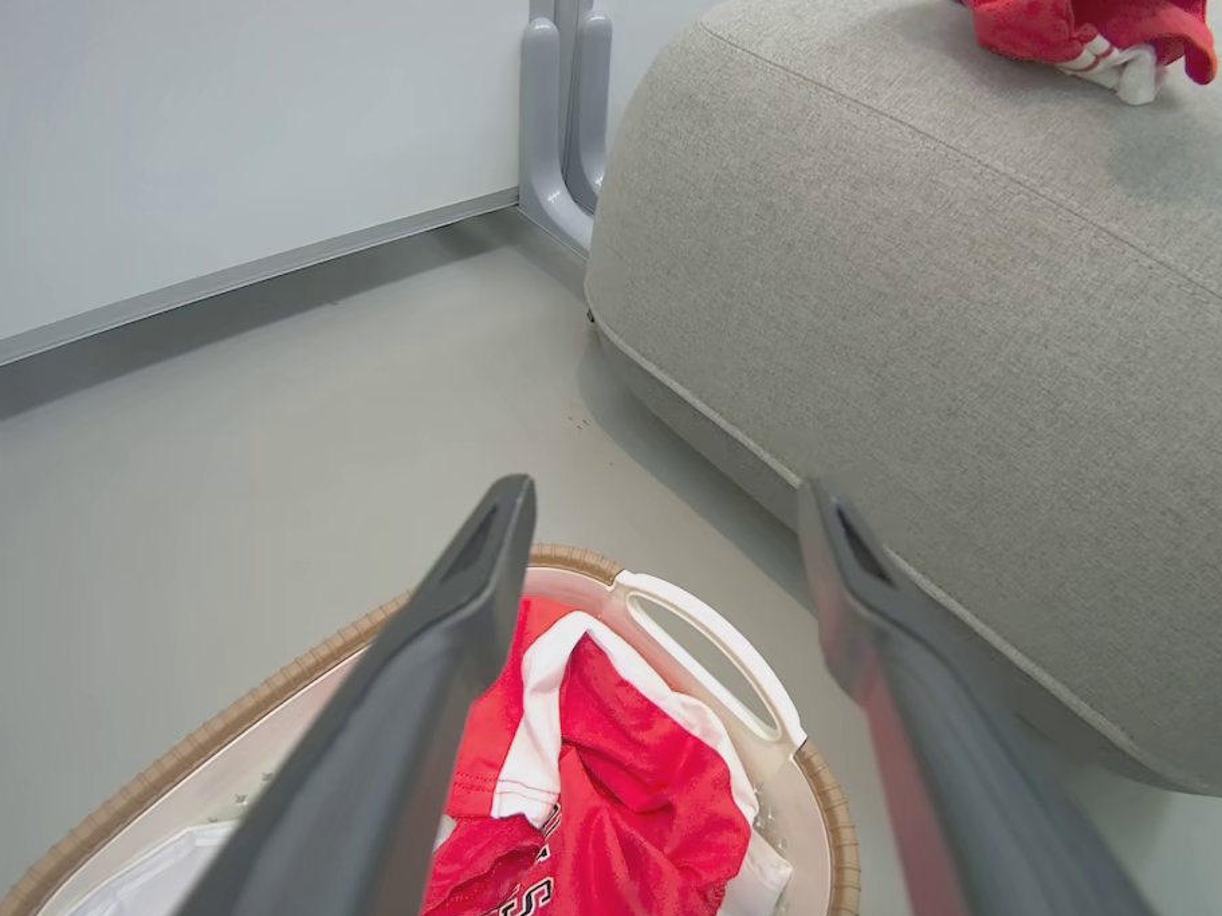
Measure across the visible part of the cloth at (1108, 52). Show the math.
Physical span ≈ 11.1 cm
Endpoints: (994, 52), (1214, 52)
Span in pixels = 1214 - 994 = 220 px
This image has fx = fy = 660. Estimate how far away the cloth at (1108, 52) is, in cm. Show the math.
Depth = focal length * physical span / span in pixels = 660 * 11.1 / 220 = 33.3 cm
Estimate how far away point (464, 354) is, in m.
0.65
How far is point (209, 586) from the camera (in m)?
0.46
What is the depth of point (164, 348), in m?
0.58
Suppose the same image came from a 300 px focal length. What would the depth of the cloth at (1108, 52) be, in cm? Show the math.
Depth = focal length * physical span / span in pixels = 300 * 11.1 / 220 = 15.1 cm
